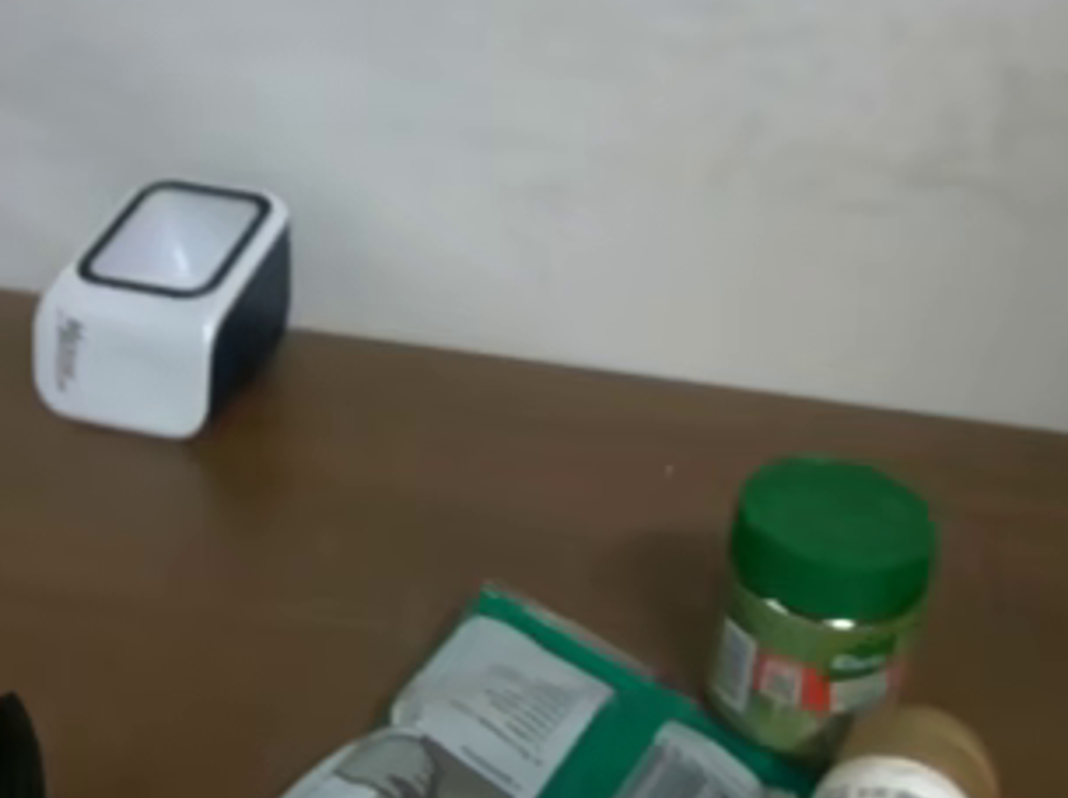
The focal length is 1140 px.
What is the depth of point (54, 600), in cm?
42.6
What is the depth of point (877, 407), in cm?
64.1
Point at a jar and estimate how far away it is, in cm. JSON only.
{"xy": [828, 523], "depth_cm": 36.5}
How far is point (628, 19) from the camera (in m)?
0.567
